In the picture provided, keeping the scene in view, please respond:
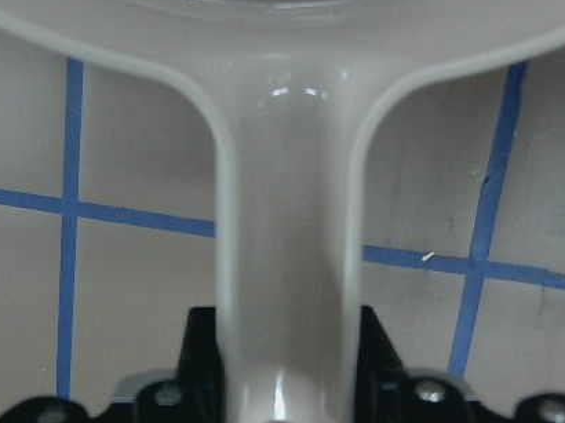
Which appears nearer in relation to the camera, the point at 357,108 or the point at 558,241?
the point at 357,108

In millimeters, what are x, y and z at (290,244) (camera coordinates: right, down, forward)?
(2, 8, 146)

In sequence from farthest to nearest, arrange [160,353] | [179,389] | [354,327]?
1. [160,353]
2. [354,327]
3. [179,389]

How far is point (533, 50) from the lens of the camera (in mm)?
143

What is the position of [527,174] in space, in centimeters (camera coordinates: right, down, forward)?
(13.1, -2.0, 35.5)

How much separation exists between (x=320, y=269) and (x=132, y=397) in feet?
0.180

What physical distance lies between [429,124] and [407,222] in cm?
5.5

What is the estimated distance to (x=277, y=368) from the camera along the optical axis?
147mm

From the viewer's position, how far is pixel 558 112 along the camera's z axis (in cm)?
34.8

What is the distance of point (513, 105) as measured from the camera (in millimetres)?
349

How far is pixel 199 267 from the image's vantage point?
378 mm

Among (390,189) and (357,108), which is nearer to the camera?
(357,108)

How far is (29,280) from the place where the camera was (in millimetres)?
388

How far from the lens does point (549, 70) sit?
0.345 metres

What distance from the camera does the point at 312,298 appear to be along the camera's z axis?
0.479 feet

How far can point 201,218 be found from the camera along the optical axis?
373 millimetres

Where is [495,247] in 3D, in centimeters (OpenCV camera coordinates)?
(11.7, 2.0, 36.4)

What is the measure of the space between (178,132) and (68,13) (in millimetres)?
219

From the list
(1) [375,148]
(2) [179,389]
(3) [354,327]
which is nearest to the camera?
(2) [179,389]

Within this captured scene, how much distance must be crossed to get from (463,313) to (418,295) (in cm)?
2.7

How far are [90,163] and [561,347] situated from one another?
0.290 meters

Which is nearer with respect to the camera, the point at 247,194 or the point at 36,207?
the point at 247,194

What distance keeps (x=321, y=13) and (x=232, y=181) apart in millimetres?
70
